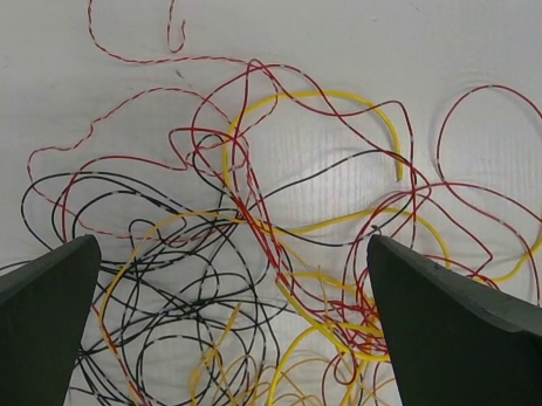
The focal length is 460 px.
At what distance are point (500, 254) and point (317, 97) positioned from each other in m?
0.170

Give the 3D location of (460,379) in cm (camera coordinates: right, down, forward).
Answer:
(3.6, 3.4, 9.2)

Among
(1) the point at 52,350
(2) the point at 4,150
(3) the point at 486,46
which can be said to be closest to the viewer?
(1) the point at 52,350

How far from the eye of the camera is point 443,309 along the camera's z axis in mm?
99

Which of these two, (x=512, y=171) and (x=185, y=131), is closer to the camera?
(x=185, y=131)

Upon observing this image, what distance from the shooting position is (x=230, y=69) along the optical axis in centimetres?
30.3

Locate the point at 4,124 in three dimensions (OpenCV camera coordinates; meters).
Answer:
(-0.181, -0.053, 0.291)

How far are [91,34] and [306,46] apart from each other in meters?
0.143

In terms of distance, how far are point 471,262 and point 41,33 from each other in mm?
333

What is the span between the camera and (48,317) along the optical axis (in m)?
0.106

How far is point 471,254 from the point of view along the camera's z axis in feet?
1.090

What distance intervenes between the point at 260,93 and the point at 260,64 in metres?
0.019

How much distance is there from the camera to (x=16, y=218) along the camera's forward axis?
29.7cm

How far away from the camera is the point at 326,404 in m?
0.332

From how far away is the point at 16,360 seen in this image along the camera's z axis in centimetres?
9.1

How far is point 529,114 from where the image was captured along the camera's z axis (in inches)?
12.87

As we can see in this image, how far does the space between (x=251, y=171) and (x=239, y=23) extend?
3.88 inches

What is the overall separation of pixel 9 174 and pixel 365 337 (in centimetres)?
26.9

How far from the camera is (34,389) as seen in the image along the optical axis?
0.327ft

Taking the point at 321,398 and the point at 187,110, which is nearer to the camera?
the point at 187,110

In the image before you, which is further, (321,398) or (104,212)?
(321,398)

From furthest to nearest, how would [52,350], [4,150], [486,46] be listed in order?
[486,46] → [4,150] → [52,350]

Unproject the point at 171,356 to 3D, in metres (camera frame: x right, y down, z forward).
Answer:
(-0.071, 0.108, 0.317)
